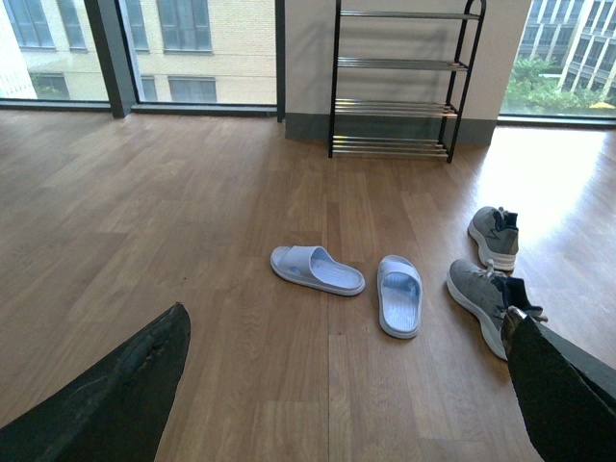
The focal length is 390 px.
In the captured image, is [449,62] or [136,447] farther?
[449,62]

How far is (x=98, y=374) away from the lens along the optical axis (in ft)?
0.23

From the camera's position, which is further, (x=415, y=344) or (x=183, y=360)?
(x=415, y=344)

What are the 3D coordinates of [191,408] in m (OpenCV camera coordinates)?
(-0.187, 0.276, 0.613)

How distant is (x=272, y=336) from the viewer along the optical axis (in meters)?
0.74

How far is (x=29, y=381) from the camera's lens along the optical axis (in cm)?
64.2

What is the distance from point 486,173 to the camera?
55.80 inches

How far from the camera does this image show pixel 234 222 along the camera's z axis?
1106 mm

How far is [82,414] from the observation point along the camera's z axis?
6.3 cm

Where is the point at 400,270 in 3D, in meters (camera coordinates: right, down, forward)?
(0.203, 0.075, 0.842)

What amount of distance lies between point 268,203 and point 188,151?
1.925ft

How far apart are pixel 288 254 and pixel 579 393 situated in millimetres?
825

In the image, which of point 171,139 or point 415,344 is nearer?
point 415,344

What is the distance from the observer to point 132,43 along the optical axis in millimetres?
1946

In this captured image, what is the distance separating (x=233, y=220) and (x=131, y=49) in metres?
1.42

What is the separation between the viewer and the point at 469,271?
0.82 meters

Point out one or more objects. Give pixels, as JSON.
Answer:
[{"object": "shoe rack", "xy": [399, 108]}]

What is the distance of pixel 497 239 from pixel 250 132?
124.1cm
